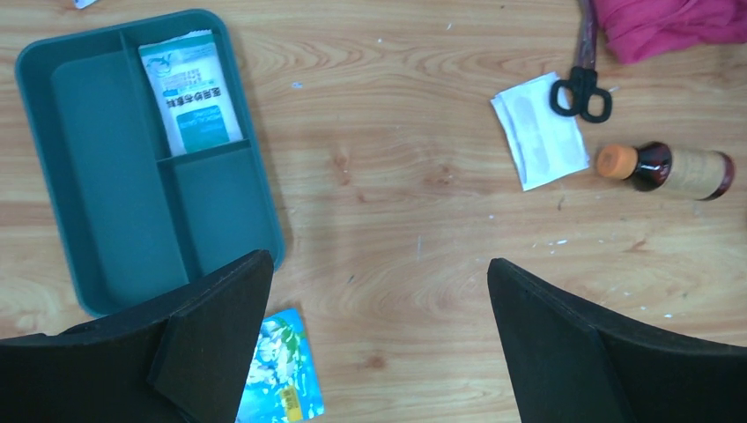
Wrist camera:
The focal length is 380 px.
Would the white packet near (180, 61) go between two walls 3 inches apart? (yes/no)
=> Yes.
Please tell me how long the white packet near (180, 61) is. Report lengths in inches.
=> Approximately 3.7 inches.
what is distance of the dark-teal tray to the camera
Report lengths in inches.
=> Approximately 12.2 inches.
